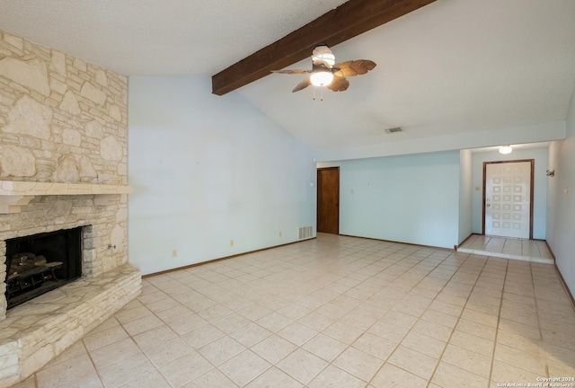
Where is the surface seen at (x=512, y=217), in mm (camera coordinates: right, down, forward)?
(5985, 633, 6930)

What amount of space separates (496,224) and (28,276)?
31.0 feet

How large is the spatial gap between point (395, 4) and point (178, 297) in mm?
3770

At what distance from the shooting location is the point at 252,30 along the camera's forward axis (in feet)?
9.41

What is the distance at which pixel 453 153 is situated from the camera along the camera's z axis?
18.4 ft

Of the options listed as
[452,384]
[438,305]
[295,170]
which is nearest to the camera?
[452,384]

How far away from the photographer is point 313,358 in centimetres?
205

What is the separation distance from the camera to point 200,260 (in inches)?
177

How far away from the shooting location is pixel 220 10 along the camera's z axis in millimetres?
2381

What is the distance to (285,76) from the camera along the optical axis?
412 cm

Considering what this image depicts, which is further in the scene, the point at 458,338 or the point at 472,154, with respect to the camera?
the point at 472,154

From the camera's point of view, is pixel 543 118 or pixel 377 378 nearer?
pixel 377 378

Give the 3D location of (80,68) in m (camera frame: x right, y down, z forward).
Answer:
(-2.34, -1.42, 2.94)

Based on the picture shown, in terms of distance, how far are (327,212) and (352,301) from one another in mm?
4932

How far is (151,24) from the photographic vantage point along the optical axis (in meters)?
2.44

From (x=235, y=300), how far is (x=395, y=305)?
6.11ft

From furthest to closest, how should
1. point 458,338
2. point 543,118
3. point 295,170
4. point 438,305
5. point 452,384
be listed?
point 295,170
point 543,118
point 438,305
point 458,338
point 452,384

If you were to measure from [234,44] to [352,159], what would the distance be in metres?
4.21

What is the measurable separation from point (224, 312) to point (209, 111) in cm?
330

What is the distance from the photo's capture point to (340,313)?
2.80 meters

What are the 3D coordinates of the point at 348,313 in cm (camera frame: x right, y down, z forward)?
(65, 128, 279)

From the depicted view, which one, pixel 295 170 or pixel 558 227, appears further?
pixel 295 170

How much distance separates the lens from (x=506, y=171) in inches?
276
